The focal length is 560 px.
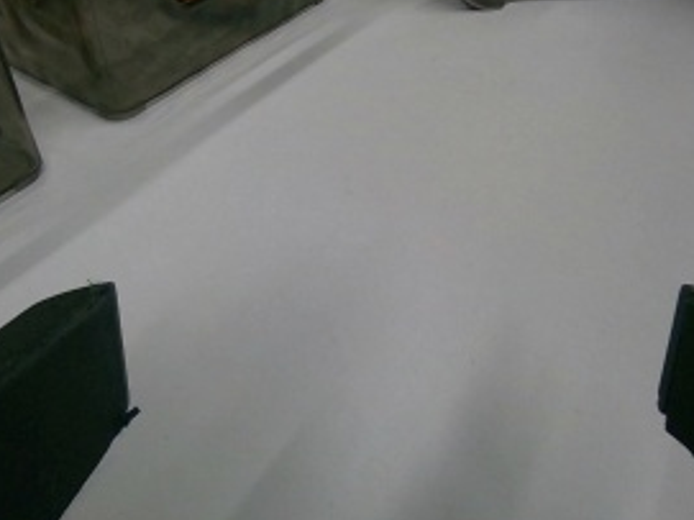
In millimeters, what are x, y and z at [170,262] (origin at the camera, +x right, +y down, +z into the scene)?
(-56, 1, 176)

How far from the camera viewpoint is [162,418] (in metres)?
0.142

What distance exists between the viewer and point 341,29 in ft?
0.926

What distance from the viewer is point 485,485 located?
139 millimetres

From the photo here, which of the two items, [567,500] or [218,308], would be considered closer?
[567,500]

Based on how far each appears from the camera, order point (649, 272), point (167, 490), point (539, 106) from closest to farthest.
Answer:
point (167, 490) < point (649, 272) < point (539, 106)

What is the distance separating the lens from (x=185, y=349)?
0.512 feet

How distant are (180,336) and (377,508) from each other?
0.072 meters

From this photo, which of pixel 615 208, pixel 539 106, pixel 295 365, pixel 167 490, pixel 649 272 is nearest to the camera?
pixel 167 490

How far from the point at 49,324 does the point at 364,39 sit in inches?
9.51

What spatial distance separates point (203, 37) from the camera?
233mm

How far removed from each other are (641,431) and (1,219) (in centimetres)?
20.6

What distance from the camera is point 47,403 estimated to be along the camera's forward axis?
6.6cm

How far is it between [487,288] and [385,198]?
50mm

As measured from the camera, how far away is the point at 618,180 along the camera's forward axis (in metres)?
0.223

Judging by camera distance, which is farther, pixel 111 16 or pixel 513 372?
pixel 111 16

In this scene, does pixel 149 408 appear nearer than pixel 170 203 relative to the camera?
Yes

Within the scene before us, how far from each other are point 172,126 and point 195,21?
0.147 feet

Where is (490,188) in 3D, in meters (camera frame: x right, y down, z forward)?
(0.055, -0.027, 0.213)

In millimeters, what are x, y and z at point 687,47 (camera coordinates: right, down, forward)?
(186, -116, 304)

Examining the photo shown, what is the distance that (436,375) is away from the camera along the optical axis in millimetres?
158

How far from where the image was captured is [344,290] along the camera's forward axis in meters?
0.175

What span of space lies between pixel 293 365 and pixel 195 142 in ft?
0.344
